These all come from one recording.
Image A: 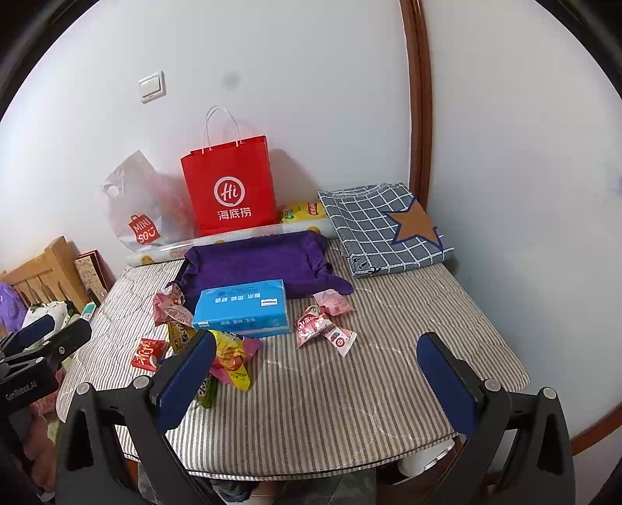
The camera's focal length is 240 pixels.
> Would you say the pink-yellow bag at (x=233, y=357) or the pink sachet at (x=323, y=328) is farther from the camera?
pink sachet
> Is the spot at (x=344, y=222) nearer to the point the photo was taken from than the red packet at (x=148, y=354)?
No.
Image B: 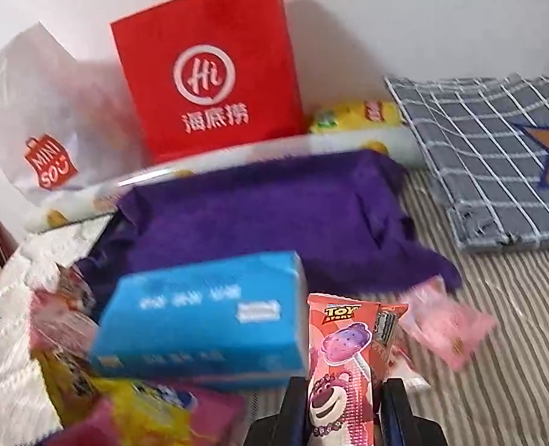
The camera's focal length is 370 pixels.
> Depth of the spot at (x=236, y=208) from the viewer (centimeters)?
44.7
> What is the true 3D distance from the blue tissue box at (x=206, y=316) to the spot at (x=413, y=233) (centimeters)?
20.2
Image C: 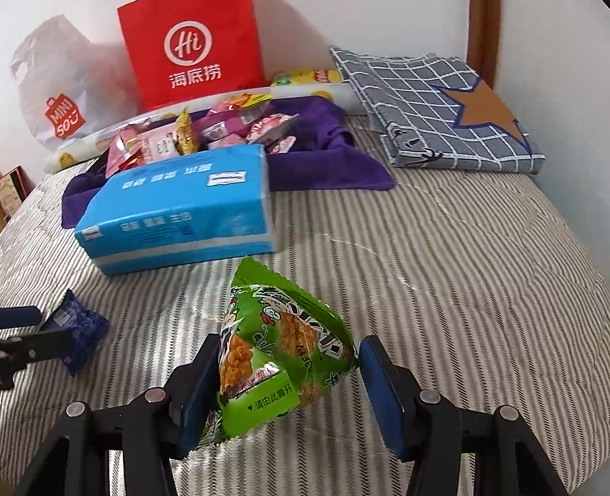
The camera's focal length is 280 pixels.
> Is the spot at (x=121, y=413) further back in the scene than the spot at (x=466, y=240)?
No.
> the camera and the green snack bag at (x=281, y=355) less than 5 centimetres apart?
No.
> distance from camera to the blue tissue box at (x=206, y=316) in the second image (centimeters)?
23.3
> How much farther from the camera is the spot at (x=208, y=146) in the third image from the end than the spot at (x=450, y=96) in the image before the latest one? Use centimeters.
13.0
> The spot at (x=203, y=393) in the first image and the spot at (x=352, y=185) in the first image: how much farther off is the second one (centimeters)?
46.0
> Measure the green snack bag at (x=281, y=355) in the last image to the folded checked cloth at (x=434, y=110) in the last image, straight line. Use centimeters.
40.3
